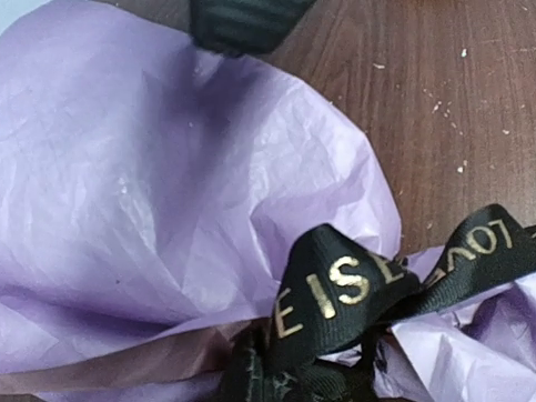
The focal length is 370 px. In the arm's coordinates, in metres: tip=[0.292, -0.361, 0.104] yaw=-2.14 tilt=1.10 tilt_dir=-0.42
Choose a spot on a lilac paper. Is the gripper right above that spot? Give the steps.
Lilac paper: at (120, 181)
Spot straight below the gripper: (315, 369)
Gap right in the image ≈ -0.040 m
Gap up in the image ≈ 0.046 m
Image right, in the arm's axes = (cos(yaw), sin(yaw)) = (cos(-2.14), sin(-2.14)) = (-0.539, -0.842)
Image up, in the arm's axes = (-sin(yaw), cos(yaw)) = (0.842, -0.539)
Move = gap right × image right + gap up × image up = -0.040 × (-0.539, -0.842) + 0.046 × (0.842, -0.539) = (0.060, 0.009) m
Target = tip + move = (0.292, -0.361) + (0.060, 0.009) = (0.352, -0.352) m
Distance to move = √(0.060² + 0.009²) = 0.061 m
Lined up (within 0.02 m)? 0.061 ≥ 0.02, so no
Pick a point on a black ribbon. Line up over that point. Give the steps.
Black ribbon: at (342, 294)
Spot straight below the gripper: (315, 369)
Gap right in the image ≈ 0.024 m
Gap up in the image ≈ 0.006 m
Image right, in the arm's axes = (cos(yaw), sin(yaw)) = (cos(-2.14), sin(-2.14)) = (-0.539, -0.842)
Image up, in the arm's axes = (-sin(yaw), cos(yaw)) = (0.842, -0.539)
Move = gap right × image right + gap up × image up = 0.024 × (-0.539, -0.842) + 0.006 × (0.842, -0.539) = (-0.008, -0.023) m
Target = tip + move = (0.292, -0.361) + (-0.008, -0.023) = (0.284, -0.384) m
Distance to move = √((-0.008)² + (-0.023)²) = 0.024 m
Lined up to begin with (within 0.02 m)? 0.024 ≥ 0.02, so no
